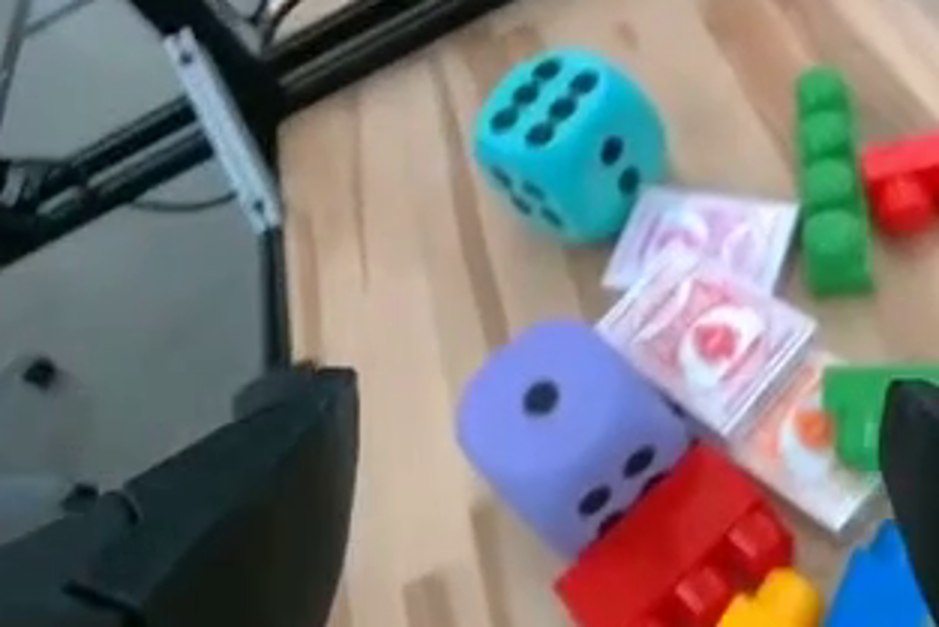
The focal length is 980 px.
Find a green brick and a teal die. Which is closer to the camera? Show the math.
Green brick: pixel (835, 238), depth ≈ 46.3 cm
Teal die: pixel (568, 148), depth ≈ 51.0 cm
Depths: 46.3 < 51.0
Answer: green brick
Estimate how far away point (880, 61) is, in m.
0.555
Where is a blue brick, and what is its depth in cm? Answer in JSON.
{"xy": [880, 619], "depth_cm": 36.4}
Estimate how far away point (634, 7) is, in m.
0.670
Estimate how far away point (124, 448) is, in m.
1.800
